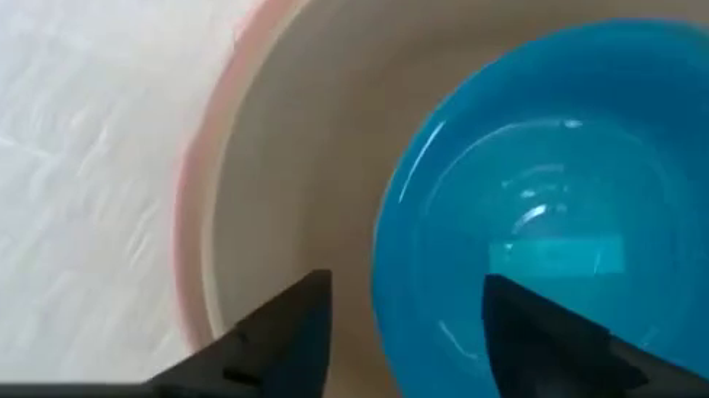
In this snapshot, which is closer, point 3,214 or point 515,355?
point 515,355

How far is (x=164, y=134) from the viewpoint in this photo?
7.77 inches

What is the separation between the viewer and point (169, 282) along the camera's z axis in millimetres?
192

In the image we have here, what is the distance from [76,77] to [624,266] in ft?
0.728

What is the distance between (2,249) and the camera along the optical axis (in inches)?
7.27

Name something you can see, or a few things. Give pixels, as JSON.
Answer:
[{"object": "bright cyan bowl", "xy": [596, 224]}]

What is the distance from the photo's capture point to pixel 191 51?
202mm

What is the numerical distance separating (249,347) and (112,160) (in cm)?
15.6

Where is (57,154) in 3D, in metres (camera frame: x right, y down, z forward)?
(-0.120, -0.018, 0.191)

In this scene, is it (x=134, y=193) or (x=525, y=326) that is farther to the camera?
(x=134, y=193)

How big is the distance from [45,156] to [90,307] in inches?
2.49

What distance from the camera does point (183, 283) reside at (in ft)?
0.630

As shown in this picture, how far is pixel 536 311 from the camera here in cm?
8.2

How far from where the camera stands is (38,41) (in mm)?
194

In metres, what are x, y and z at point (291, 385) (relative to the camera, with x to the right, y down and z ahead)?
(-0.009, 0.028, 0.069)

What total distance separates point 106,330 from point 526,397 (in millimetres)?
168

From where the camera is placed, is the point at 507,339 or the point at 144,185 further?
the point at 144,185

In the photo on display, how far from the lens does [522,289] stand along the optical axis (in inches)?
3.69
